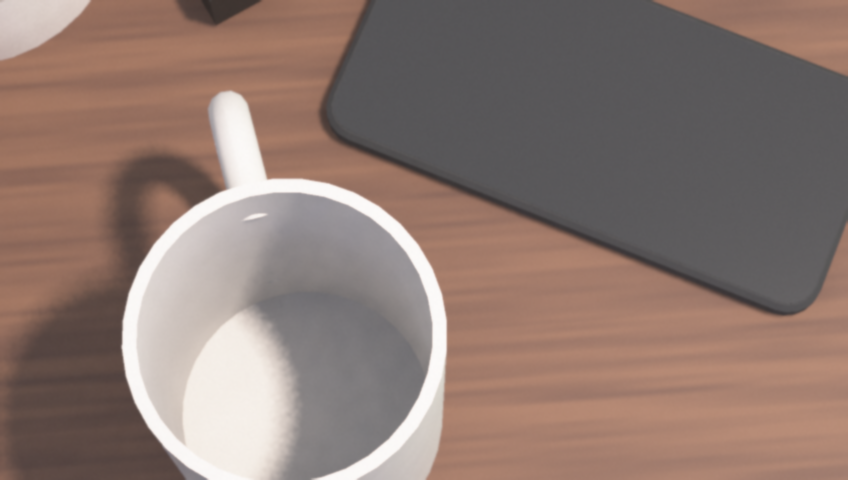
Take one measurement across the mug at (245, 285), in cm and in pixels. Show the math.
Real span ≈ 6.9 cm
Edges: (133, 285), (437, 285)
Apparent span = 437 − 133 = 304 px
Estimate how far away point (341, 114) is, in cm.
62.1
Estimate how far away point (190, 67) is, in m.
0.633
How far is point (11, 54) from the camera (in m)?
0.631
